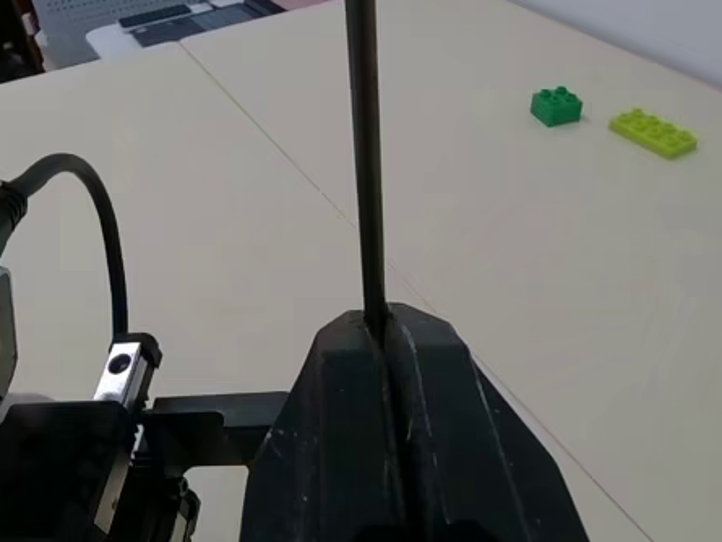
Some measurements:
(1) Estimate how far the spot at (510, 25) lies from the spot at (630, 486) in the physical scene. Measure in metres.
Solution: 0.580 metres.
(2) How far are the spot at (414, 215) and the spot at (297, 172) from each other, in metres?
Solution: 0.113 metres.
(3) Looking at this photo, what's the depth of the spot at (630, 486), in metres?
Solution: 0.317 metres.
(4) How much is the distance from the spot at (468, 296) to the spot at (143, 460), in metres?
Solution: 0.282 metres.
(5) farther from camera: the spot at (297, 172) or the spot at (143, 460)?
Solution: The spot at (297, 172).
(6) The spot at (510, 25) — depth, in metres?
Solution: 0.745 metres.
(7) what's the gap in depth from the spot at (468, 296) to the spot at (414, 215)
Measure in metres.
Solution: 0.067 metres.
